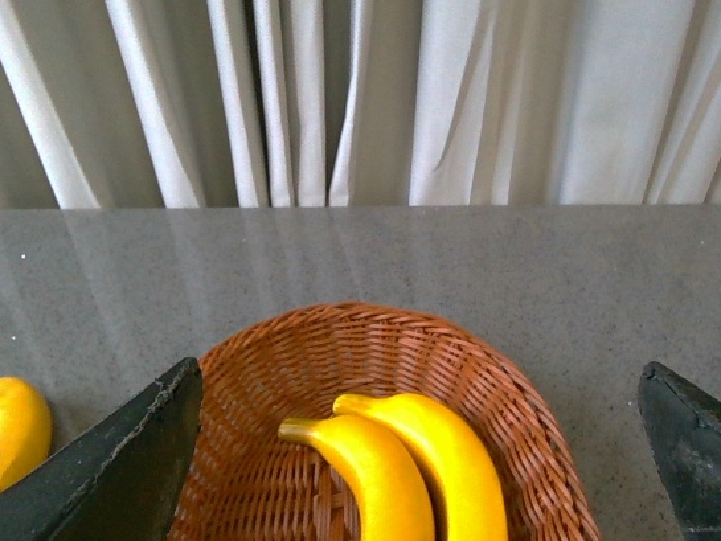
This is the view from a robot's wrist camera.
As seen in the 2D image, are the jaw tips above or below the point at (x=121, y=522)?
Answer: Above
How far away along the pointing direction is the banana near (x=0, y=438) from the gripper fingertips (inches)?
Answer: 5.7 inches
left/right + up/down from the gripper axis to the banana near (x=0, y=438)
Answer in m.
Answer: Left 0.240 metres, down 0.188 metres
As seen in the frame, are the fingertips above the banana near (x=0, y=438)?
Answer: Yes
